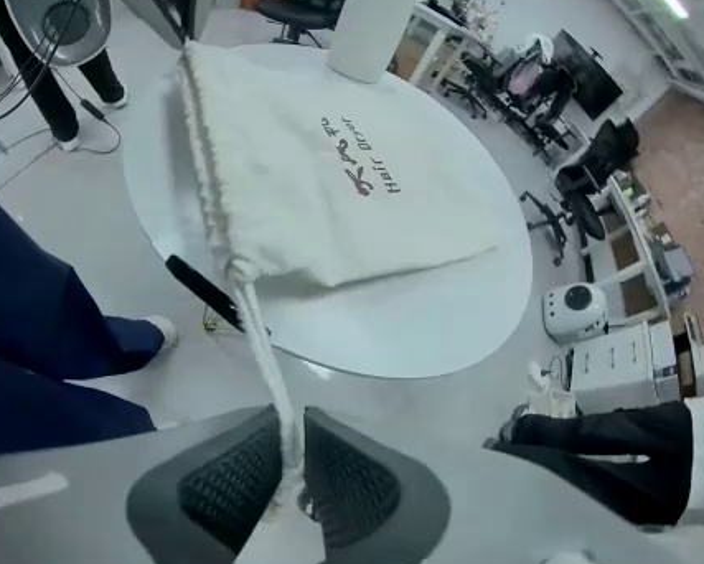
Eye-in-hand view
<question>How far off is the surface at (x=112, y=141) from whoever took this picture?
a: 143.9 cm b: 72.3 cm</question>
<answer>b</answer>
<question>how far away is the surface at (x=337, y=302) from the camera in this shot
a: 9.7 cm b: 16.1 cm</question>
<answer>b</answer>
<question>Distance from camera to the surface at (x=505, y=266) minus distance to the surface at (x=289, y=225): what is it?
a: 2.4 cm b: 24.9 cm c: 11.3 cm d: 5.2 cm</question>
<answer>c</answer>
